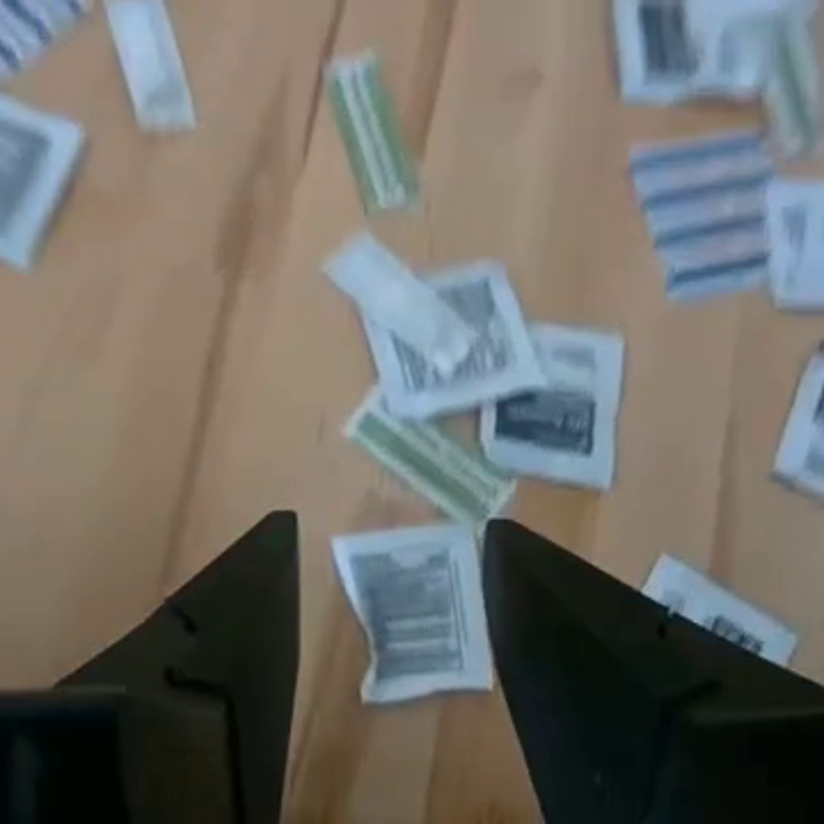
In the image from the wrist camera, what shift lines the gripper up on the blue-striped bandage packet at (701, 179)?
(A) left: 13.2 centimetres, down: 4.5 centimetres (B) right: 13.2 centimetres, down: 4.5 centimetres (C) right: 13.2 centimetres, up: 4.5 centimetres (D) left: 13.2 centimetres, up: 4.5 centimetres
C
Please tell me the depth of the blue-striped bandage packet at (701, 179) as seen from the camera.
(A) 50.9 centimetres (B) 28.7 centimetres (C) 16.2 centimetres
B
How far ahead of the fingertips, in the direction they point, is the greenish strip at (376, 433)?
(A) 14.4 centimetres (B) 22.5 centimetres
A
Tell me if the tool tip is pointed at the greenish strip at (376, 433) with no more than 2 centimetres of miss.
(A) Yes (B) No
B
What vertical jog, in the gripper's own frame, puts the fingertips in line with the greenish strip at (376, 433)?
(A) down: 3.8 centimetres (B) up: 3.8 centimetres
A
